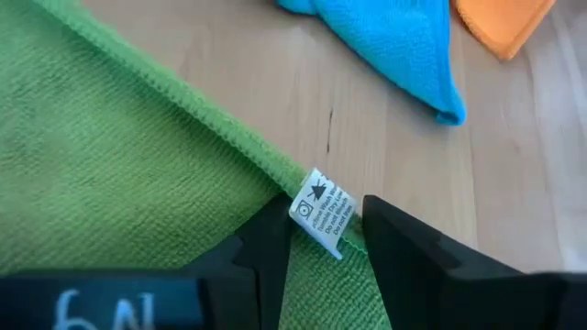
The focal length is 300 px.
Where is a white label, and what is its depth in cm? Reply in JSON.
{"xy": [322, 206], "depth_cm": 10.1}
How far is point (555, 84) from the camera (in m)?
0.184
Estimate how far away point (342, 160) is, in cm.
12.1
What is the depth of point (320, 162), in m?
0.118
